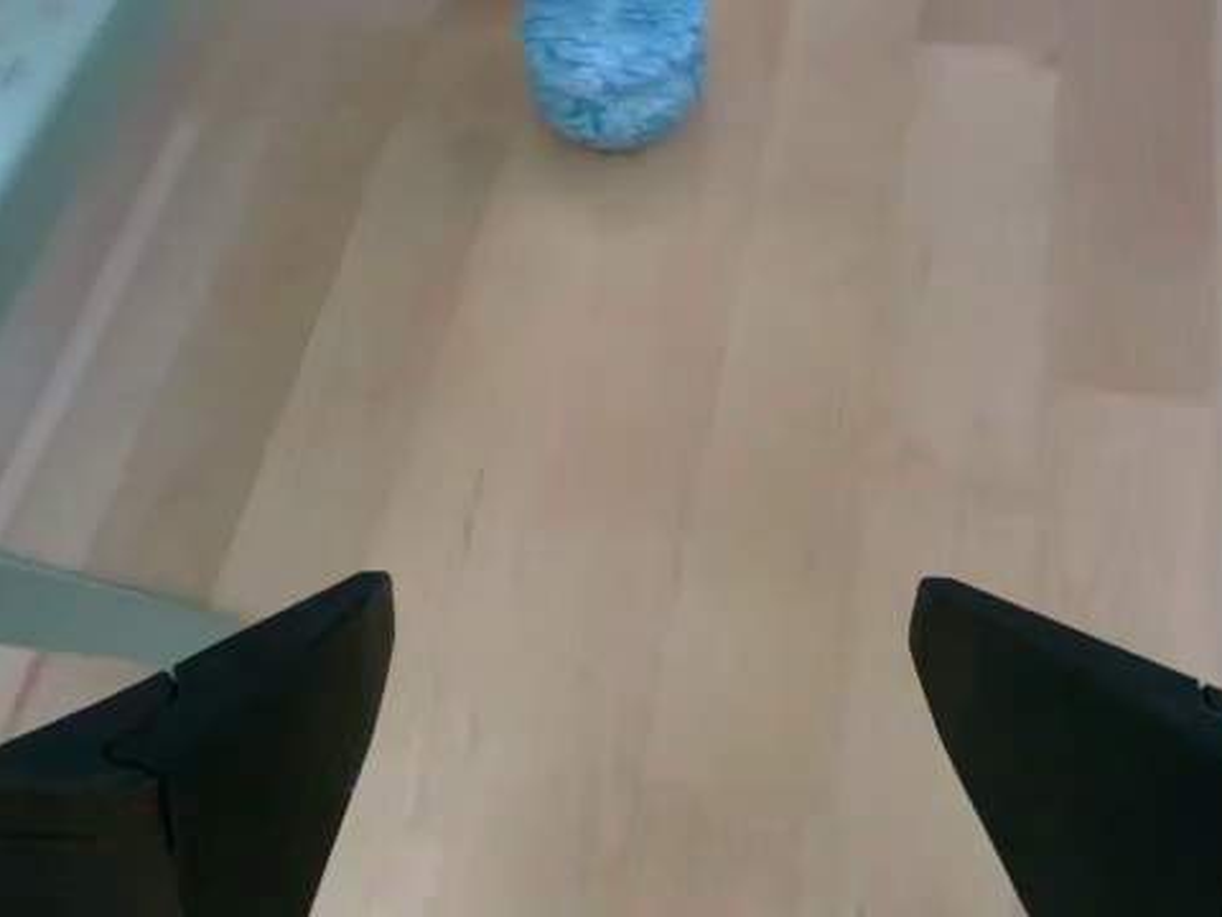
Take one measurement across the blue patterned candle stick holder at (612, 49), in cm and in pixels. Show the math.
Physical size ≈ 5.7 cm
Opposite edges: (530, 76), (703, 76)
Size in pixels = 703 − 530 = 173 px
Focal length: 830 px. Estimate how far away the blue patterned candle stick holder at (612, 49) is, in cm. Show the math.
Distance = focal length × physical size / size in pixels = 830 × 5.7 / 173 = 27.3 cm
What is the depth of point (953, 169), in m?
0.273
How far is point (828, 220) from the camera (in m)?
0.273
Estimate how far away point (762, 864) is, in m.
0.207
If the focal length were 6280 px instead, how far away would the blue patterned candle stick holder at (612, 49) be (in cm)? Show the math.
Distance = focal length × physical size / size in pixels = 6280 × 5.7 / 173 = 206.9 cm
